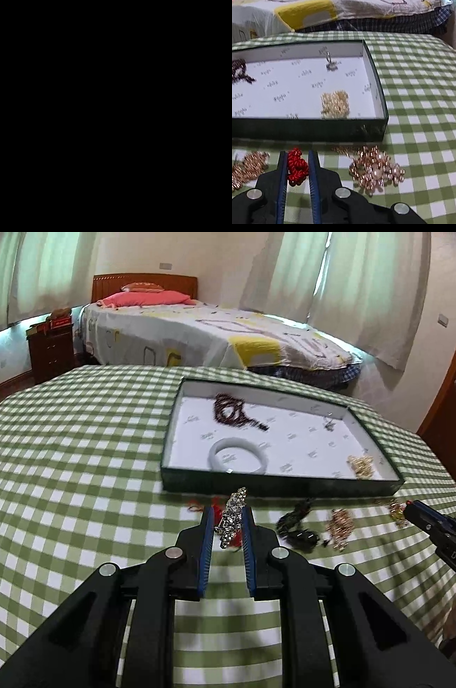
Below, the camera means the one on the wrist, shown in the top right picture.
[request] I want to know how far the surface at (240, 45) is from the pearl brooch @ (378, 169).
[A] 12.6 cm [B] 24.9 cm [C] 6.4 cm [D] 49.3 cm
[reply] D
[request] Note to self: check how much farther the small silver charm @ (330, 62) is from the camera than the pearl brooch @ (378, 169).
[A] 15.2 cm [B] 25.2 cm
[reply] A
[request] Give the depth of the surface at (315, 60) relative to the camera.
[A] 60.8 cm [B] 19.6 cm [C] 11.2 cm [D] 34.6 cm
[reply] D
[request] How far is the small silver charm @ (330, 62) located from the surface at (363, 82)?
[A] 7.1 cm [B] 4.3 cm
[reply] A
[request] Work out how far the surface at (237, 149) is from the camera's viewpoint.
[A] 19.0 cm [B] 6.6 cm [C] 9.4 cm [D] 13.4 cm
[reply] A
[request] distance the surface at (404, 138) and the surface at (344, 73)
[A] 31.3 cm [B] 64.3 cm [C] 131.8 cm [D] 15.3 cm
[reply] D
